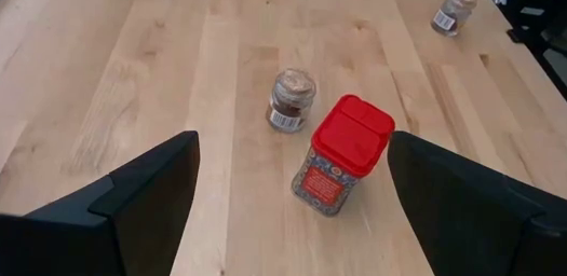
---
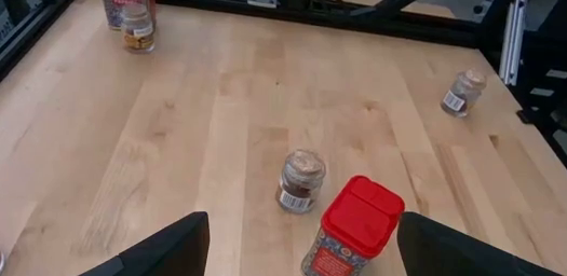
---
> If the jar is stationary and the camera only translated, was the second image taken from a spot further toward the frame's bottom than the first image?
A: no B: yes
A
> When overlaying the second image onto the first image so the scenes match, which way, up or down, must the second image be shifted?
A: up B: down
A
